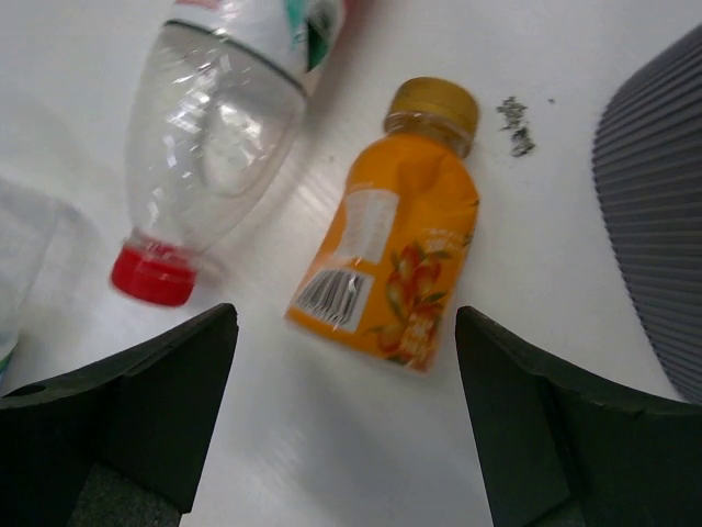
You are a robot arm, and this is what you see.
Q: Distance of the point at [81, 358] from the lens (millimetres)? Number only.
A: 210
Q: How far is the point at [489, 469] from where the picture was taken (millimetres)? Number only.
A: 111
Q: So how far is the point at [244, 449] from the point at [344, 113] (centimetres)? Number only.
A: 17.3
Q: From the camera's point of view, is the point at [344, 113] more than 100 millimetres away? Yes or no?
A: Yes.
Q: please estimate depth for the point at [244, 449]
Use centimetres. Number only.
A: 21.3
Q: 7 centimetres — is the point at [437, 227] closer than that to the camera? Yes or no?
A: No.
